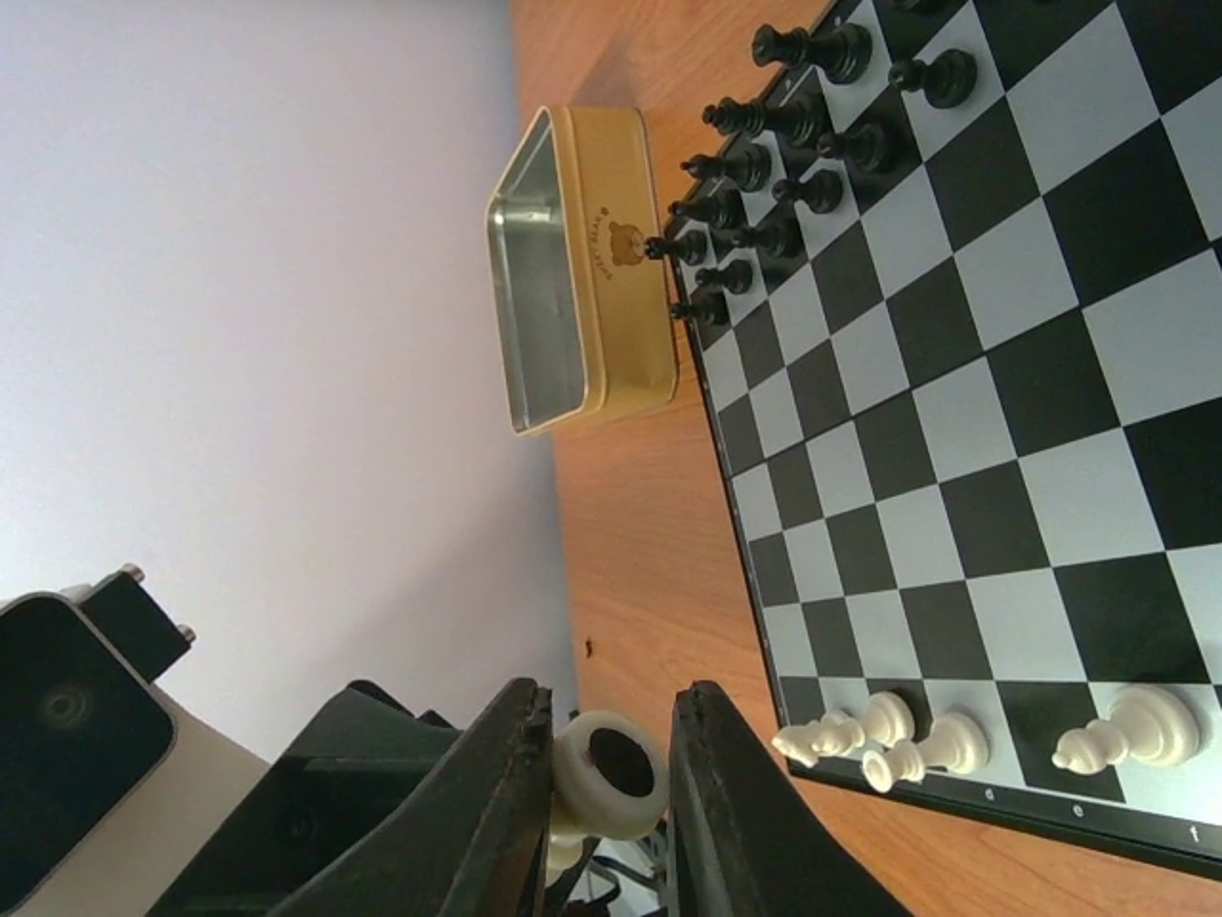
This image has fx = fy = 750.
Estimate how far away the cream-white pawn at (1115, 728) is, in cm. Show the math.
Actual size ≈ 3.1 cm
Edges: (1063, 734), (1196, 721)
Size in pixels = √((1196 − 1063)² + (734 − 721)²) = 134 px
Depth = focal length × actual size ÷ size in pixels = 750 × 3.1 ÷ 134 = 17.4 cm
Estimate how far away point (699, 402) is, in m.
0.417
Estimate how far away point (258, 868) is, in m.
0.142
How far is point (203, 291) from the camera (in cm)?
62.5
